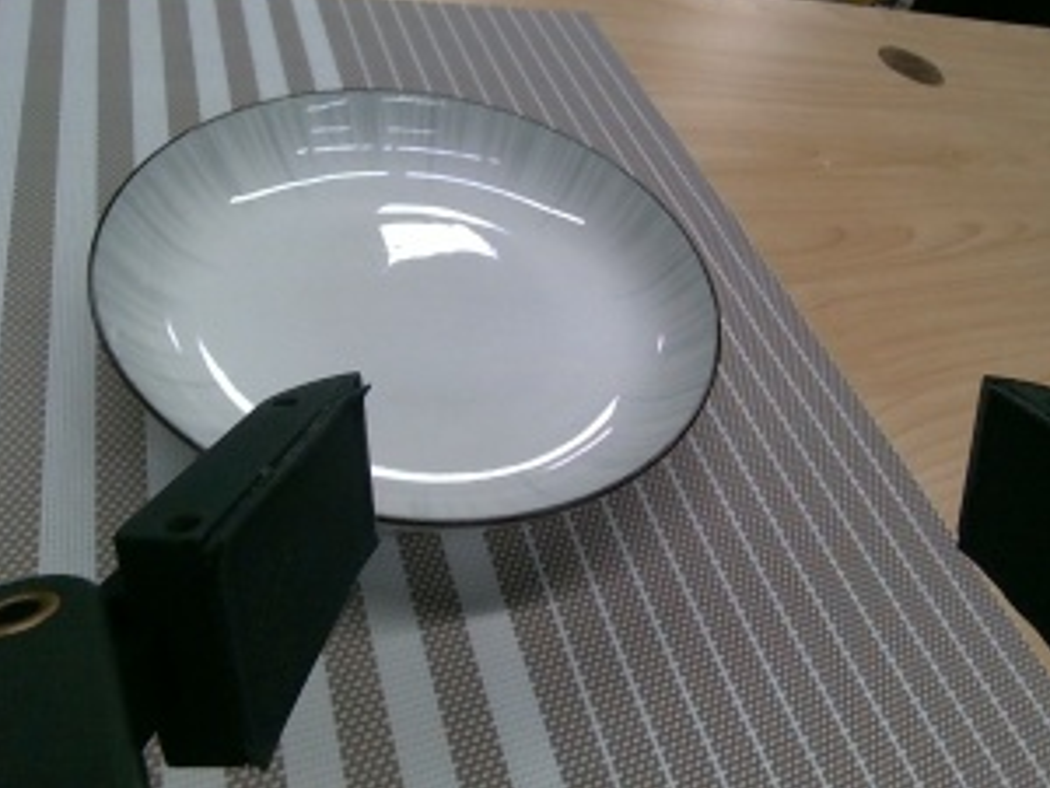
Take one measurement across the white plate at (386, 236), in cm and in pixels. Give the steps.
Physical size ~ 17.3 cm
Edges: (123, 187), (695, 414)
Size in pixels = sqrt((695 - 123)**2 + (414 - 187)**2) = 615 px
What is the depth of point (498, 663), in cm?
18.6
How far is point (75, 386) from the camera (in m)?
0.203
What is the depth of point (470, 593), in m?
0.195
